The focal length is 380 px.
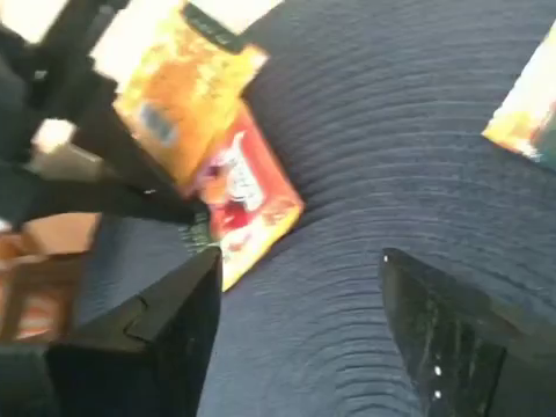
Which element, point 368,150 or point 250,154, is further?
point 250,154

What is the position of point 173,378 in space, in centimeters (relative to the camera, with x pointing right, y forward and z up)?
(-1.8, 6.5, -2.9)

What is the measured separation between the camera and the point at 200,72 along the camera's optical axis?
196 mm

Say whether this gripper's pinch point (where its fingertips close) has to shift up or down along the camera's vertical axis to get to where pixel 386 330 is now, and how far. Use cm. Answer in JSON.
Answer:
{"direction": "down", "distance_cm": 2.5}

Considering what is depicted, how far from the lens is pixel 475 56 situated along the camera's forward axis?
4.79 inches

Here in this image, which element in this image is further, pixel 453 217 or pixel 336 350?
pixel 336 350

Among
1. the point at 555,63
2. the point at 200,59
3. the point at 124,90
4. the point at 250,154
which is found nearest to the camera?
the point at 555,63

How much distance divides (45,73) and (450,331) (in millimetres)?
163

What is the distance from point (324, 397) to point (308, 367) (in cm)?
1.3

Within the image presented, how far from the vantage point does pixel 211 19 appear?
0.631 feet

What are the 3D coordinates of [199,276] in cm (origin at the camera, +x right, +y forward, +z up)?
(-1.7, 8.2, -1.5)

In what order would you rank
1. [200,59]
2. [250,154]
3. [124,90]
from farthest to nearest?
[124,90] > [200,59] > [250,154]

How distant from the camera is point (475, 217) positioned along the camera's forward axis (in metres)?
0.12

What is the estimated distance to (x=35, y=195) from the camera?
0.498 ft

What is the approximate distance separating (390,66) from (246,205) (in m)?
0.08

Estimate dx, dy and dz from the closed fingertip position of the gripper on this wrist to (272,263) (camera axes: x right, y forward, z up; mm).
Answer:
(-11, 57, -6)

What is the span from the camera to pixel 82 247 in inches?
8.72

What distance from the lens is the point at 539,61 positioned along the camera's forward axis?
0.366 feet

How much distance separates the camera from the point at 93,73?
0.503 ft

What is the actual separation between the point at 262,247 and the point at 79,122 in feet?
0.30

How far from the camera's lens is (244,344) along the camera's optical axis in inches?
6.86

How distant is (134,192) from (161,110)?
0.184 ft

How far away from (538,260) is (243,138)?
123 mm

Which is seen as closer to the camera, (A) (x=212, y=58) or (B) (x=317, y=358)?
(B) (x=317, y=358)

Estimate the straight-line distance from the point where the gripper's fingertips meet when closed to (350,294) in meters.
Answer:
0.04

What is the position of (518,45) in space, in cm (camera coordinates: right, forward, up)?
(7.3, 11.5, 5.0)

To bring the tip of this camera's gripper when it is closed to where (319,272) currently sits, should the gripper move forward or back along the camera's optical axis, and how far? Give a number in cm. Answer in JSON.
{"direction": "forward", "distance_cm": 4.3}
